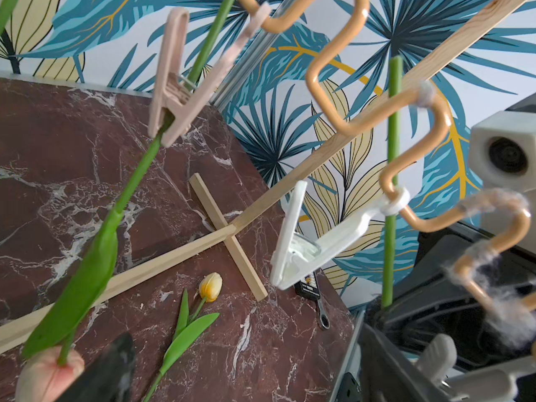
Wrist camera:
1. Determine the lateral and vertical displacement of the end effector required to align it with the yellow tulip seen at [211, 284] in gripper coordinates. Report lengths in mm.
59 millimetres to the left and 255 millimetres down
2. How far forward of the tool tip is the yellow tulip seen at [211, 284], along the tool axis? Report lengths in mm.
~275 millimetres
